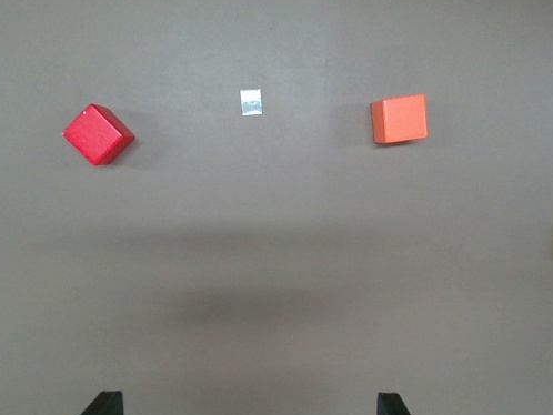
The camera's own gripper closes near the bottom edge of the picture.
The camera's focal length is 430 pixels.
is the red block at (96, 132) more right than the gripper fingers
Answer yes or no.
no

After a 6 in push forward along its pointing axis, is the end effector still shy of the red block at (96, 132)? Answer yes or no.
yes

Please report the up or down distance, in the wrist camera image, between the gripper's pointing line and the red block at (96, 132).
up: 6.0 in

